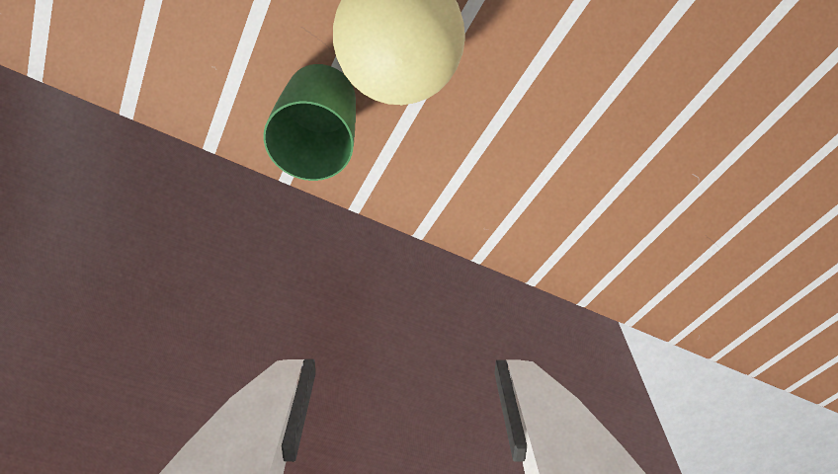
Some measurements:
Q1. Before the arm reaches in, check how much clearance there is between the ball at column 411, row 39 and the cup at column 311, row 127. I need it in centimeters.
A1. 1.1 cm.

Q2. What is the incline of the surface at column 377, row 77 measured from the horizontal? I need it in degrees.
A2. 24°.

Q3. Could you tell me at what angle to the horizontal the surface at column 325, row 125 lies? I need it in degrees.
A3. 0°.

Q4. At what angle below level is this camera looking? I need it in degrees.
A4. 52°.

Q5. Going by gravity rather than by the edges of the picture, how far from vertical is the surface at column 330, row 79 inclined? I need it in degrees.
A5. 3°.

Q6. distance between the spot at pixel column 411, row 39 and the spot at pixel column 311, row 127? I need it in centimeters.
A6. 11.1 cm.

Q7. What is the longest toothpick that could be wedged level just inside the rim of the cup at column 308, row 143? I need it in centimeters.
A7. 4.5 cm.

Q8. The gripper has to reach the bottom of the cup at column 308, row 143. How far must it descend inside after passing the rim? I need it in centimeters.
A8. 5.0 cm.

